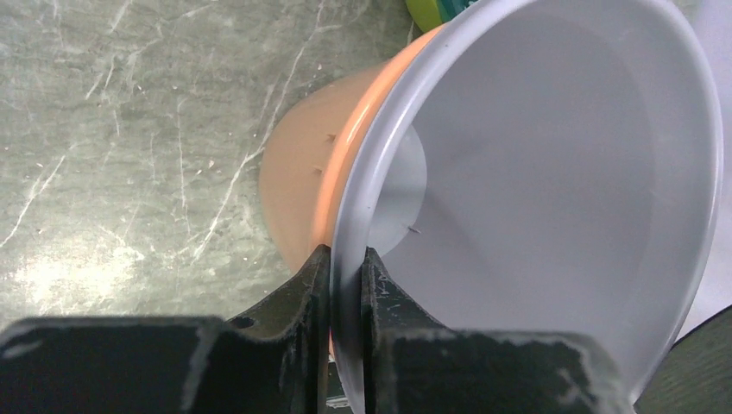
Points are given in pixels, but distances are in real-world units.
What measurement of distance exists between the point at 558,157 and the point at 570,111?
3.8 cm

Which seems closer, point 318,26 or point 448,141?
point 448,141

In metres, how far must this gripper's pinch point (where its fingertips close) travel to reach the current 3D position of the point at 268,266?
0.271

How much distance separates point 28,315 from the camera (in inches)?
12.12

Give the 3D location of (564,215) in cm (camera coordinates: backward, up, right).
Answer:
(-28.2, -0.4, 15.2)

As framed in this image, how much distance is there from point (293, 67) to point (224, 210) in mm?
156

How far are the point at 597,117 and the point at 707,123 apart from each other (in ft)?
0.182

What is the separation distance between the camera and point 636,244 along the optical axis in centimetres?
25.6

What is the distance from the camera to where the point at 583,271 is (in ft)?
0.892

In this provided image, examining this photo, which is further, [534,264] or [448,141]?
[448,141]

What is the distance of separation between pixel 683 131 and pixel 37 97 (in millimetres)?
449

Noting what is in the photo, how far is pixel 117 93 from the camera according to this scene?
0.305 metres

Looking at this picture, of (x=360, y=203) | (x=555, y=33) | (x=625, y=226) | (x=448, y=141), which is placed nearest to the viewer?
(x=360, y=203)

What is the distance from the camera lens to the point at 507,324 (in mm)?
265

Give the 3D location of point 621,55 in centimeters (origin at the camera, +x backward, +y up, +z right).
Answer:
(-20.1, 8.4, 14.0)

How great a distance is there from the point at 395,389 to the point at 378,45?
420 millimetres

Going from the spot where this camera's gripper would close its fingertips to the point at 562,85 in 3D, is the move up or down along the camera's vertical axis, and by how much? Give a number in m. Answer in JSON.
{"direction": "up", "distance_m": 0.097}

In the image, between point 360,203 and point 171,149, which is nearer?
point 360,203

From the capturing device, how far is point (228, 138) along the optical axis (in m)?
0.352

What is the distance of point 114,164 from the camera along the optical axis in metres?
0.314

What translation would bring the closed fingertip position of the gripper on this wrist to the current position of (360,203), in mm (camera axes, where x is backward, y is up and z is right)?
(23, 19, 5)

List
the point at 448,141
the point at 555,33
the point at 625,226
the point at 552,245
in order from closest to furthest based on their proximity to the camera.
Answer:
the point at 555,33 < the point at 625,226 < the point at 552,245 < the point at 448,141

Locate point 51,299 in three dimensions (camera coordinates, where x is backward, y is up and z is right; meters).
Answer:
(-0.313, -0.077, -0.267)

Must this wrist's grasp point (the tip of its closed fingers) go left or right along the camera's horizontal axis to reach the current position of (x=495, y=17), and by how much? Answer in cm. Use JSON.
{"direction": "right", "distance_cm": 5.4}

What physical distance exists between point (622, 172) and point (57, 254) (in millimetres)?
445

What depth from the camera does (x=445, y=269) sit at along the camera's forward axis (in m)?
0.303

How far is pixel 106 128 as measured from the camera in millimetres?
306
